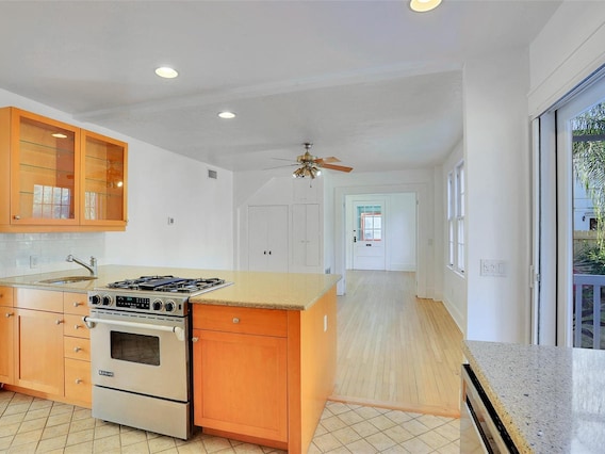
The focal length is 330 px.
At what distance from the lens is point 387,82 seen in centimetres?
239

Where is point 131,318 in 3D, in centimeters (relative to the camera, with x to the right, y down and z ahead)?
(-106, 56, 202)

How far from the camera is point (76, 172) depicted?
275cm

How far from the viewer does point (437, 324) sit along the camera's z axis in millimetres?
4481

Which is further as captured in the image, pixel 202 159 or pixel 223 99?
pixel 202 159

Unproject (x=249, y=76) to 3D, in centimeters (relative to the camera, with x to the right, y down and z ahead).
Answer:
(-38, -108, 238)

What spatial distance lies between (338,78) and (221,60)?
2.70 ft

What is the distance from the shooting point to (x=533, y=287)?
6.62 ft

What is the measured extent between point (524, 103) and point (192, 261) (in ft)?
14.1

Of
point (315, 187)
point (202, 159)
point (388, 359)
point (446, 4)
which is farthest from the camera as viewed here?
point (315, 187)

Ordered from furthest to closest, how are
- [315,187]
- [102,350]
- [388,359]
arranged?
[315,187] → [388,359] → [102,350]

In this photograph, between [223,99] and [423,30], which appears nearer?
[423,30]

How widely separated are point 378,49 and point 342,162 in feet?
10.7

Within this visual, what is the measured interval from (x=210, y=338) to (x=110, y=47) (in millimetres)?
1837

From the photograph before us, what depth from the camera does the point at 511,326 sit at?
2098 mm

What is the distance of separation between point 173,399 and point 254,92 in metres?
2.21

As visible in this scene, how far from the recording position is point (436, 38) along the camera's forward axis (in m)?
1.94

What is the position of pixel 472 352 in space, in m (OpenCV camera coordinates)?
(0.56, 0.42, 1.13)

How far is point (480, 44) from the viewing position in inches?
78.8

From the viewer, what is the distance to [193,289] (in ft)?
6.78

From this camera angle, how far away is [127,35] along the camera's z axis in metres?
1.85

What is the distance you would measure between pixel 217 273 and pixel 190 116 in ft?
4.87

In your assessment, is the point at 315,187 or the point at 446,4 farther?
the point at 315,187
